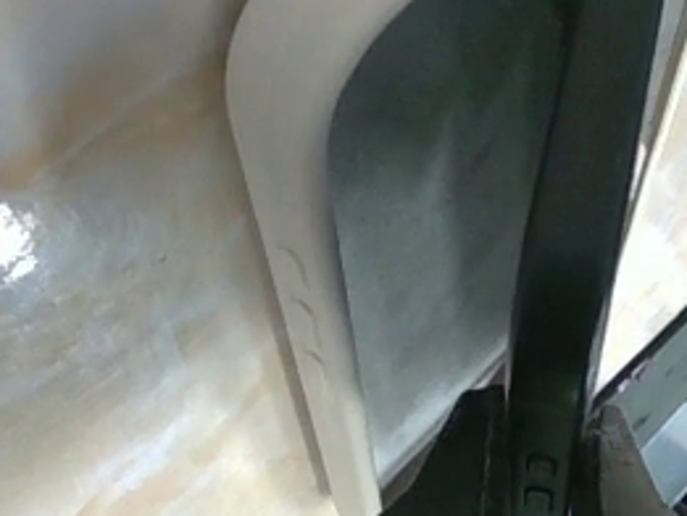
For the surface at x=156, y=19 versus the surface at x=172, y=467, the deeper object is the surface at x=172, y=467.
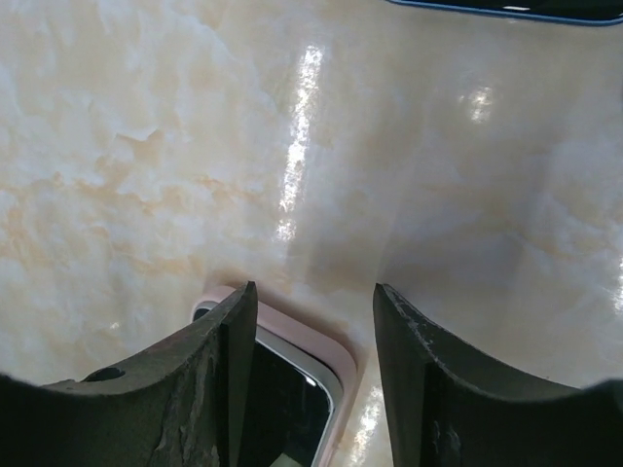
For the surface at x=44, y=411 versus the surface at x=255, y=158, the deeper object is the surface at x=255, y=158.
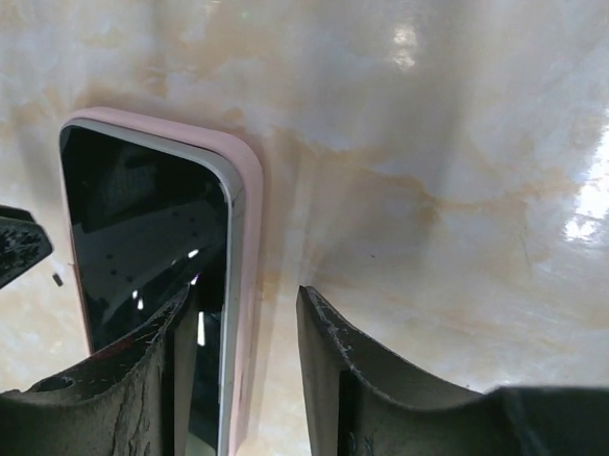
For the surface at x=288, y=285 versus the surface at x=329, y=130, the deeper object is the surface at x=288, y=285.
